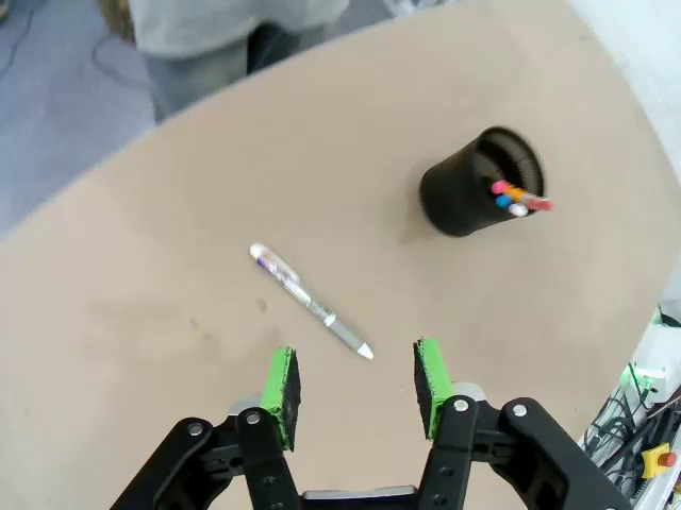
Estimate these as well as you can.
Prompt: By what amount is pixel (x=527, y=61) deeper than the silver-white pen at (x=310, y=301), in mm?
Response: 145 millimetres, approximately.

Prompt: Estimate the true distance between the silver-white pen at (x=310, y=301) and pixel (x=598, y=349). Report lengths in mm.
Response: roughly 405 millimetres

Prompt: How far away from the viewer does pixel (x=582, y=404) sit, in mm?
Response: Its depth is about 417 millimetres.

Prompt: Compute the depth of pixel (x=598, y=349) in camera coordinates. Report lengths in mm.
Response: 435 millimetres or so.

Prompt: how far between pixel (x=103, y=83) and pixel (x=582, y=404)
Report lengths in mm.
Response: About 1578 millimetres apart.

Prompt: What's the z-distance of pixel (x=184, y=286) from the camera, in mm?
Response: Depth: 302 millimetres.

